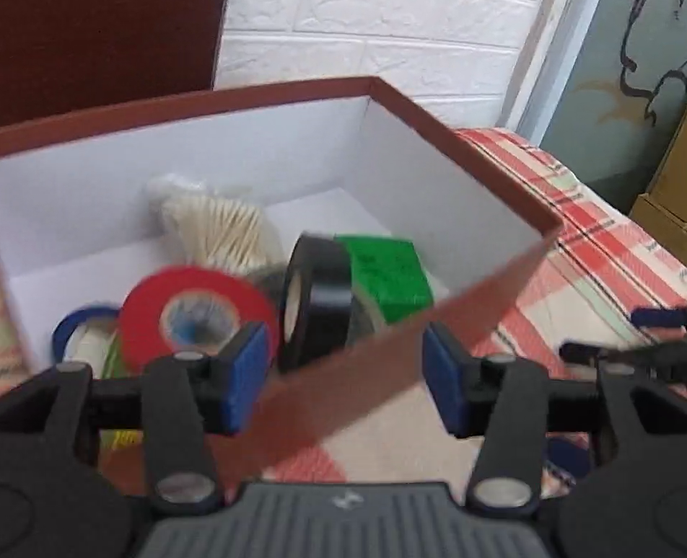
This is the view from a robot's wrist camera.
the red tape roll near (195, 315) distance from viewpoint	23.1 centimetres
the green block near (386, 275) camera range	32.5 centimetres
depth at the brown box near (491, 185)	32.0 centimetres
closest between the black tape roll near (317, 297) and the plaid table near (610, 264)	the black tape roll
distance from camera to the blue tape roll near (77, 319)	25.8 centimetres
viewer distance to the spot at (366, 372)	21.8 centimetres
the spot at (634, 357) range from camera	31.0 centimetres
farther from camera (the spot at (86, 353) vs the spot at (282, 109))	the spot at (282, 109)
